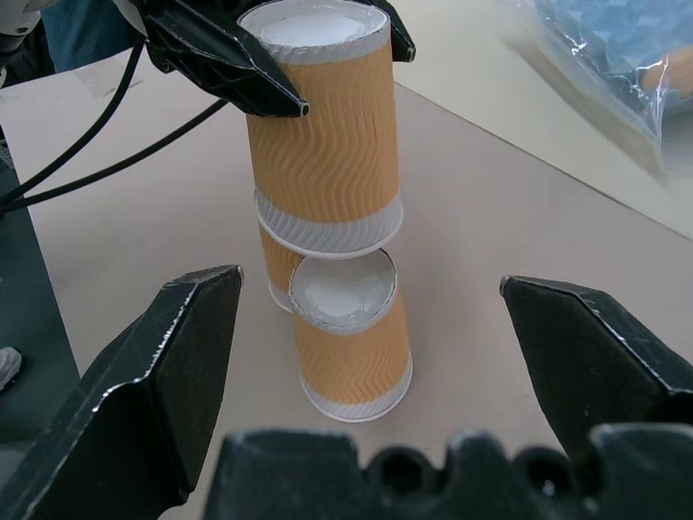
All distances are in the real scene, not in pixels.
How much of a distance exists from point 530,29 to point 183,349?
54.8 cm

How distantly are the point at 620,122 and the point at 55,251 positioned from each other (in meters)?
0.497

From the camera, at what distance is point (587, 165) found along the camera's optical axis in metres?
0.375

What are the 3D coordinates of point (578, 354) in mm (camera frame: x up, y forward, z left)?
(-17, 73, -41)

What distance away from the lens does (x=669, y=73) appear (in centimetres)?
35.3

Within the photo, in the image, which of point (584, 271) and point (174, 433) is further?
point (584, 271)

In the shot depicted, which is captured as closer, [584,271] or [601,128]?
[584,271]

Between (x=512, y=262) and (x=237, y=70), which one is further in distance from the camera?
(x=512, y=262)

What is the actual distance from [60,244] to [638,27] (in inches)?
22.21

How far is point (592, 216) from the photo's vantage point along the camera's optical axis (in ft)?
1.100

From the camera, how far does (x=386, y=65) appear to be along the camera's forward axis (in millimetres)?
153

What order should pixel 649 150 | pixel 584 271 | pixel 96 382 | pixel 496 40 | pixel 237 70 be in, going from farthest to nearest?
pixel 496 40
pixel 649 150
pixel 584 271
pixel 237 70
pixel 96 382

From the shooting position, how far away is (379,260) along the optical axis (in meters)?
0.210

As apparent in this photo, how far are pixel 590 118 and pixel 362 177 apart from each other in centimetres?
35.3

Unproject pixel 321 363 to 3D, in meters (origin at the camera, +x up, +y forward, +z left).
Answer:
(-0.054, 0.216, 0.010)

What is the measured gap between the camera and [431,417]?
0.239 m

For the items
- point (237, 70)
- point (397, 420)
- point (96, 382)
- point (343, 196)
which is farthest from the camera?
point (397, 420)

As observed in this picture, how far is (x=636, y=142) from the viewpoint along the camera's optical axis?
1.245 feet

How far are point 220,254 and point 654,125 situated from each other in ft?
1.203

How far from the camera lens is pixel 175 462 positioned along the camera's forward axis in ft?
0.210

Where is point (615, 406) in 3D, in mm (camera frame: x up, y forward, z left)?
(-23, 66, -43)

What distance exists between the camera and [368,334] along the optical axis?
0.645 feet

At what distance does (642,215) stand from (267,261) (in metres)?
0.292
